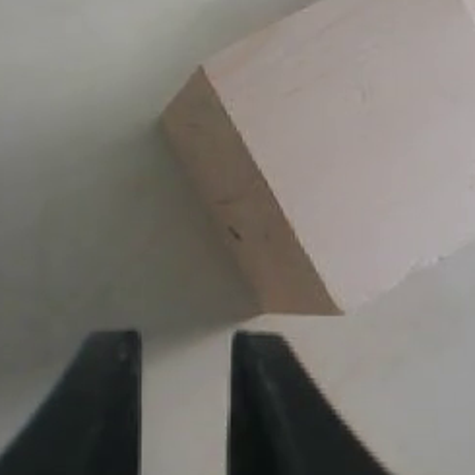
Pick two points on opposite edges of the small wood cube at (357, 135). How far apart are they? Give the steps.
Physical size ≈ 7.6 cm
Edges: (292, 16), (427, 262)
Apparent size = √((427 - 292)² + (262 - 16)²) = 281 px
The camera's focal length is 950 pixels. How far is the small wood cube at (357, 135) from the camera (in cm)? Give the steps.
Depth = focal length × physical size / apparent size = 950 × 7.6 / 281 = 25.7 cm
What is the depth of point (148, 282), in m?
0.320
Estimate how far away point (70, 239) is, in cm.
31.8
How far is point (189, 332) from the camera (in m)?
0.320
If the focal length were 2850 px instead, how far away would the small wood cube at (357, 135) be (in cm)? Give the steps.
Depth = focal length × physical size / apparent size = 2850 × 7.6 / 281 = 77.1 cm
